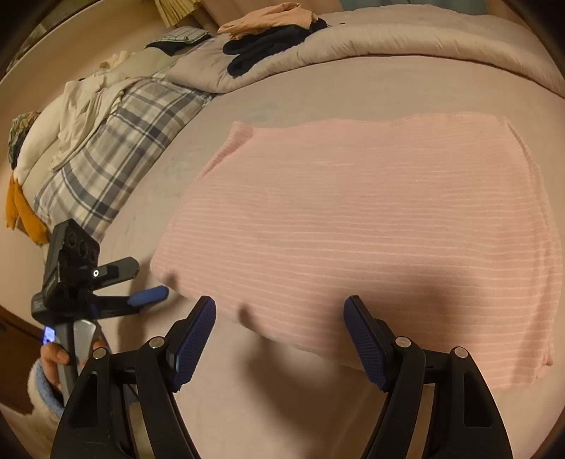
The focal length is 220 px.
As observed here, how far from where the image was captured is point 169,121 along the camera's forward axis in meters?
0.436

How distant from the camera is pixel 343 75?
0.261 metres

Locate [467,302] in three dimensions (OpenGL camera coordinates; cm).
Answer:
(9.8, -3.2, -8.3)

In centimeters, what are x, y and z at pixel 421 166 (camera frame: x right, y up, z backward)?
(10.0, 5.5, -12.9)

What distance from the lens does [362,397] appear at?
0.289 ft

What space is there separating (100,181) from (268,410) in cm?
54.6

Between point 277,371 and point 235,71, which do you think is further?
point 235,71

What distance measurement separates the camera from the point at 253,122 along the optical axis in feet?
0.964

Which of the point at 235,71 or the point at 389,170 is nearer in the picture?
the point at 389,170

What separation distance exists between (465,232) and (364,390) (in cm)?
10.3

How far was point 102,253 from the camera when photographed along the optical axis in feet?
1.182

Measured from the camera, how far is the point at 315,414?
0.092 m

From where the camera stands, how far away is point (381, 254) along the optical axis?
0.365ft

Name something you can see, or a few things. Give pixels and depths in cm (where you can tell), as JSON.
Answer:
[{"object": "plaid pillow", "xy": [117, 148], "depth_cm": 37.3}, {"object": "rolled duvet", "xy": [388, 46]}, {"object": "beige bed sheet", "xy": [318, 92], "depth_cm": 26.0}, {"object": "pink ribbed garment", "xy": [360, 226]}]

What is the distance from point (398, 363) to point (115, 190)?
1.846 ft

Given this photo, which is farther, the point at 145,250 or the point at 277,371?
the point at 145,250

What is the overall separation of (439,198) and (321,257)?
8.7 centimetres

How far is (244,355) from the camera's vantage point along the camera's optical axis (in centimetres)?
13.0
